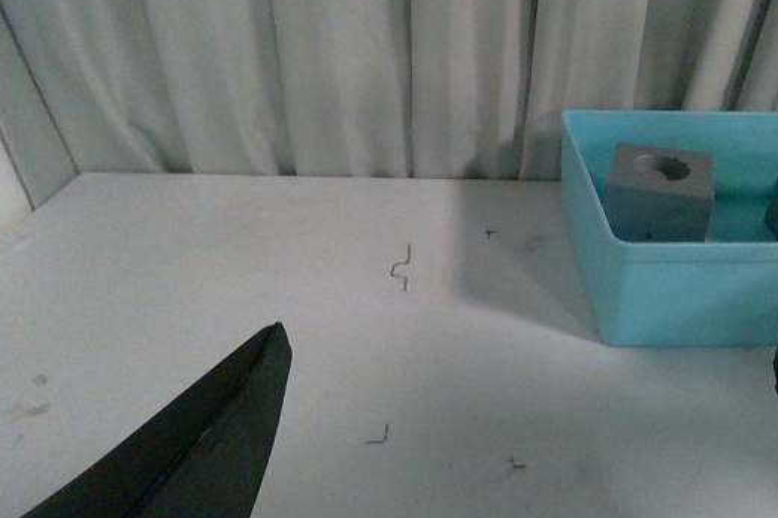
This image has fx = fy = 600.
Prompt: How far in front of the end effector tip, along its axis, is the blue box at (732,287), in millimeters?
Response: 258 mm.

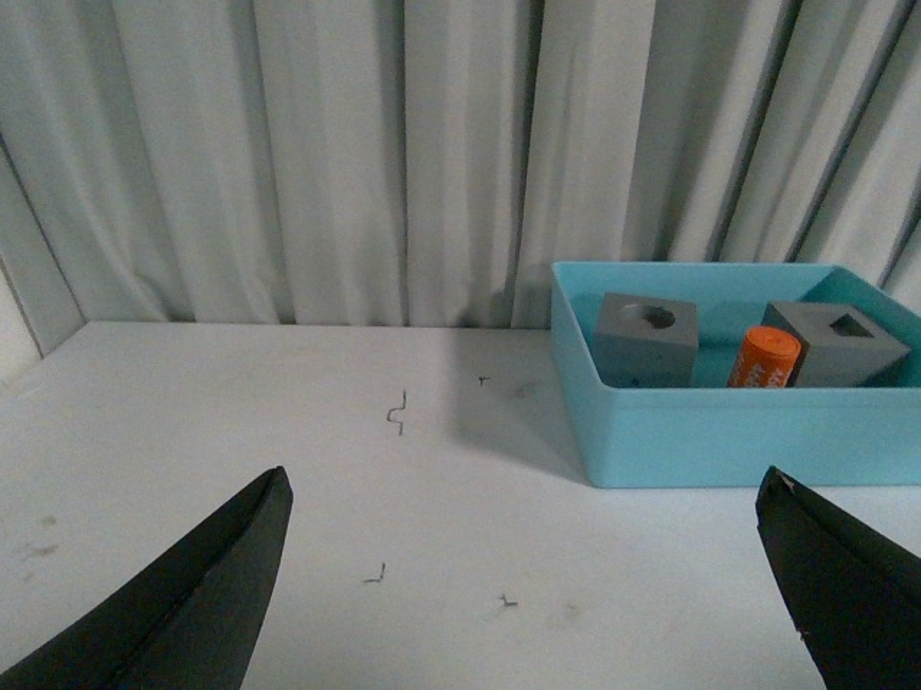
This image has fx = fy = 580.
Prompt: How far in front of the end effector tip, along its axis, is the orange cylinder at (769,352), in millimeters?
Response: 318 mm.

